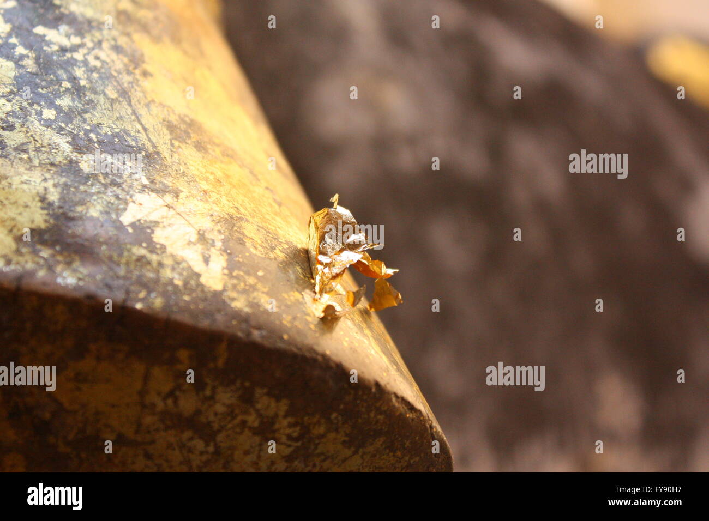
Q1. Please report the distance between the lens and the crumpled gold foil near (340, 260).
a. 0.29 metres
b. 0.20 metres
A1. b.

